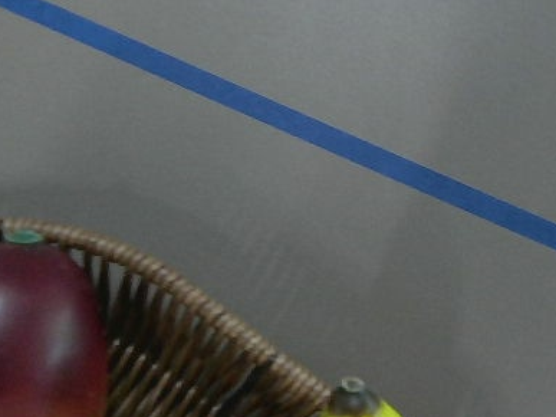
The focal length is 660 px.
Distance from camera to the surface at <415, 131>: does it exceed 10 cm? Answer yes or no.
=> Yes.
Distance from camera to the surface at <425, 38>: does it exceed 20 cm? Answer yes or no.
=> Yes.
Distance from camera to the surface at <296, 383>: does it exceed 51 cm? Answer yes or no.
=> No.
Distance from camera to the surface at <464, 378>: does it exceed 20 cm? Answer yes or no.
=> Yes.
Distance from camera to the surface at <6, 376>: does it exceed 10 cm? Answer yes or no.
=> Yes.
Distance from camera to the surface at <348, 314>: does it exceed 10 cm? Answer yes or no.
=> Yes.
